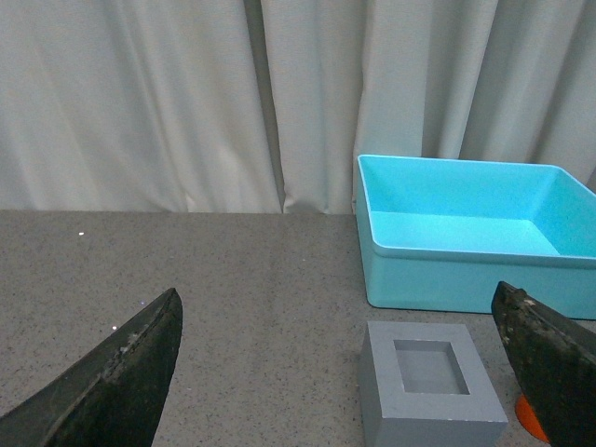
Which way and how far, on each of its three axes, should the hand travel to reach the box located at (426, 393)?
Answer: right 9.3 centimetres; down 19.4 centimetres; forward 11.0 centimetres
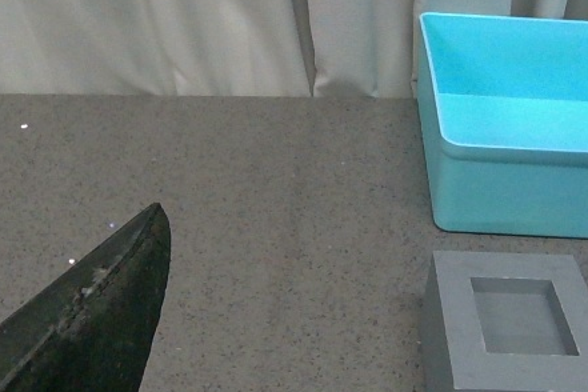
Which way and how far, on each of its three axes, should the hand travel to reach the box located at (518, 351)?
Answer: right 9.2 centimetres; down 19.5 centimetres; forward 11.3 centimetres
